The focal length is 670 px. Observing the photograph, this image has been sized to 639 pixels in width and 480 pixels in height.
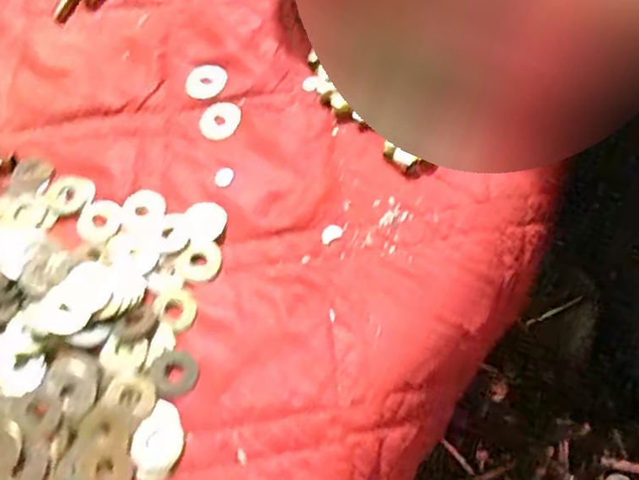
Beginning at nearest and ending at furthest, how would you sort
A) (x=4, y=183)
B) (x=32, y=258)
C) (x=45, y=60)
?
(x=32, y=258), (x=4, y=183), (x=45, y=60)

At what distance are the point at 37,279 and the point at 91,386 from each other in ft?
0.22

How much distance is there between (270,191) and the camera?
1.321ft

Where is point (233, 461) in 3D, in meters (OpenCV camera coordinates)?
(-0.042, 0.109, 0.333)

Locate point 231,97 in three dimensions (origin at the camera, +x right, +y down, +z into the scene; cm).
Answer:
(-5.6, -9.2, 43.5)

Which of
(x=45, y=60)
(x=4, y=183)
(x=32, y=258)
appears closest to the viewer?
(x=32, y=258)

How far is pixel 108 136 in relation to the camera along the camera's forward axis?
426 millimetres

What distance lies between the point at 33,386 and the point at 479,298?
0.784 feet

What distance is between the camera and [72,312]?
0.36m

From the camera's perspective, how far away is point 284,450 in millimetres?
335

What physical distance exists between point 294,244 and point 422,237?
74 mm

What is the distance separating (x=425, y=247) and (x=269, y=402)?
123mm

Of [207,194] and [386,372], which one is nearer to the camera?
[386,372]

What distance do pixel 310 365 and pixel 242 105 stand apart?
6.97 inches

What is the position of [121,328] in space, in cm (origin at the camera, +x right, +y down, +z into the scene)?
(-10.5, 4.7, 36.0)

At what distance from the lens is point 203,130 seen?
42.5 cm

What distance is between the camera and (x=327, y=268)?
0.38 metres

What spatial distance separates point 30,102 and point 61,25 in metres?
0.07

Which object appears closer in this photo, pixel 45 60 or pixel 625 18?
pixel 625 18

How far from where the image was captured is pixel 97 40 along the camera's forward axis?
1.525 ft

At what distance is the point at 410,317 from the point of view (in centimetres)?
36.4

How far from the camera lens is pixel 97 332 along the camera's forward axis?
14.06 inches

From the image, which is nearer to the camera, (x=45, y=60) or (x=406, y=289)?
(x=406, y=289)
